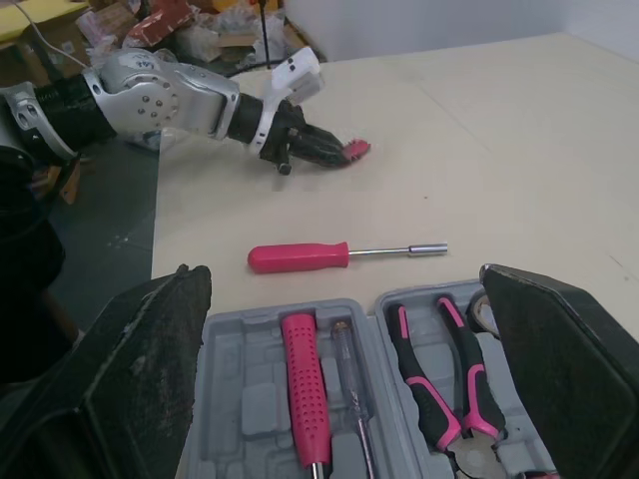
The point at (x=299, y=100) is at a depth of 40 cm.
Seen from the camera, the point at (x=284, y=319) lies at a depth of 28 cm.
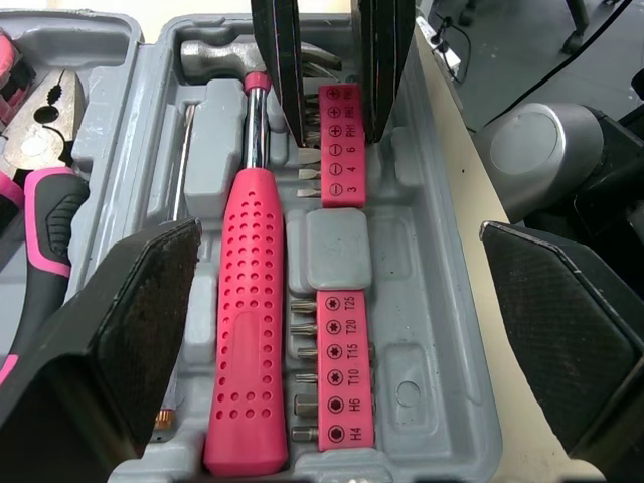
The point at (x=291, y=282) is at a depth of 13 cm.
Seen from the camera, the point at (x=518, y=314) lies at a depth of 8 cm.
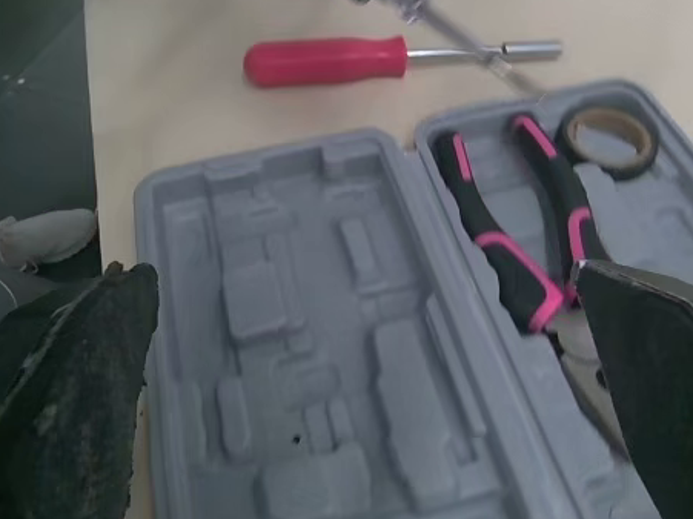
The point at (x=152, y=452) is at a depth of 21 cm.
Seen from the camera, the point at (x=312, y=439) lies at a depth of 21 cm.
